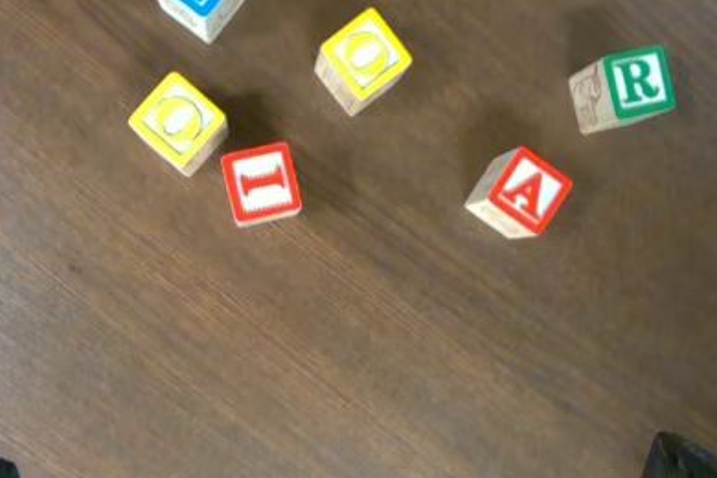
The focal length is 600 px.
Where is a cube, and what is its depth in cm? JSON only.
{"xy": [366, 59], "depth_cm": 26.1}
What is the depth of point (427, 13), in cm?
29.4
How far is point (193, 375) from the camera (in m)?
0.285
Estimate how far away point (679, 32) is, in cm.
30.5
